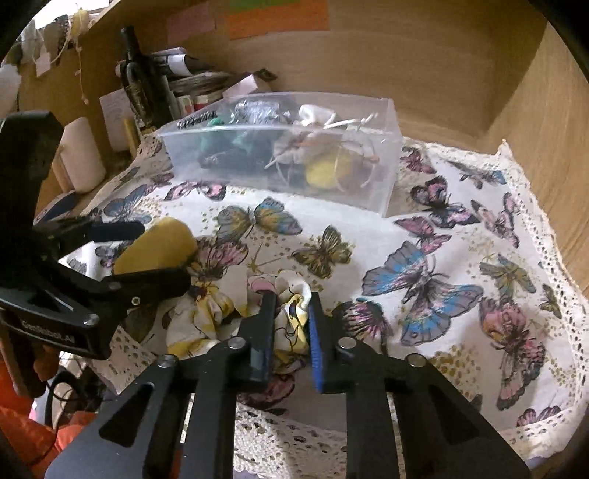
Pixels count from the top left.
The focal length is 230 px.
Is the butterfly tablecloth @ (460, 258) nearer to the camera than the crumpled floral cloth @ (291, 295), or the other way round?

the crumpled floral cloth

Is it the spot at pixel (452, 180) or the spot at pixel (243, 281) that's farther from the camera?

the spot at pixel (452, 180)

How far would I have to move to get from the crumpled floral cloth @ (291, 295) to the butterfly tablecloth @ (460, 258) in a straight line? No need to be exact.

0.14 m

